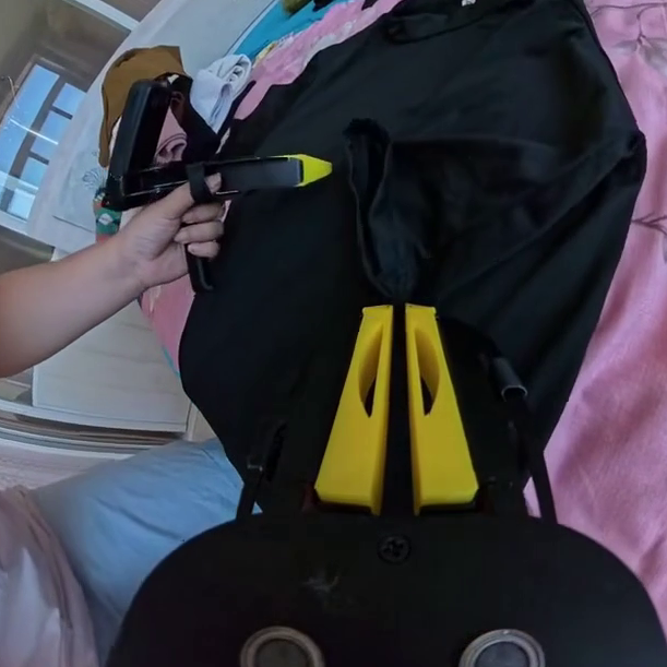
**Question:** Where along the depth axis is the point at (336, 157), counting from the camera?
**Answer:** 26 cm

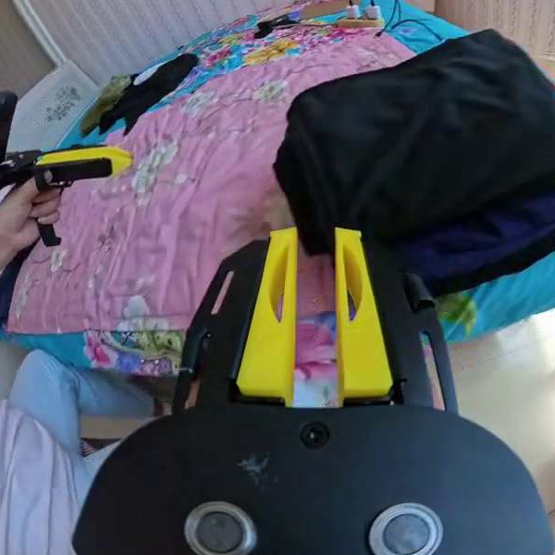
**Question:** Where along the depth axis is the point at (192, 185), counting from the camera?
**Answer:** 43 cm

